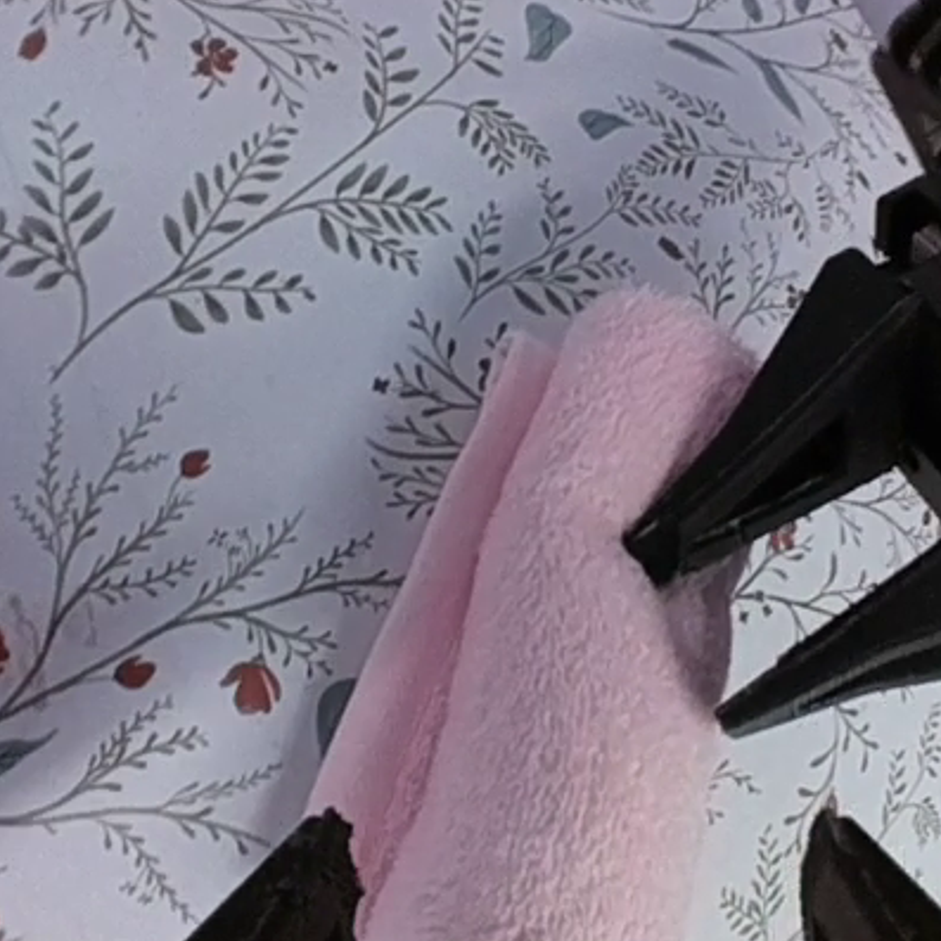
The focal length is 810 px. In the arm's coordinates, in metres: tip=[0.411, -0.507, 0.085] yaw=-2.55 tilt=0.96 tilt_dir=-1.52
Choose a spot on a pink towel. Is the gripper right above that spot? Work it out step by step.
Pink towel: at (522, 757)
Spot straight below the gripper: (439, 822)
Offset right in the picture ≈ 0.011 m
Offset up in the picture ≈ 0.012 m
Picture right, in the arm's axes = (cos(yaw), sin(yaw)) = (cos(-2.55), sin(-2.55)) = (-0.830, -0.558)
Picture up, in the arm's axes = (-sin(yaw), cos(yaw)) = (0.558, -0.830)
Move = offset right · picture right + offset up · picture up = 0.011 · (-0.830, -0.558) + 0.012 · (0.558, -0.830) = (-0.002, -0.016) m
Target = tip + move = (0.411, -0.507) + (-0.002, -0.016) = (0.409, -0.523) m
Length of the move = √((-0.002)² + (-0.016)²) = 0.016 m
Lined up (within 0.02 m)? 0.016 < 0.02, so yes
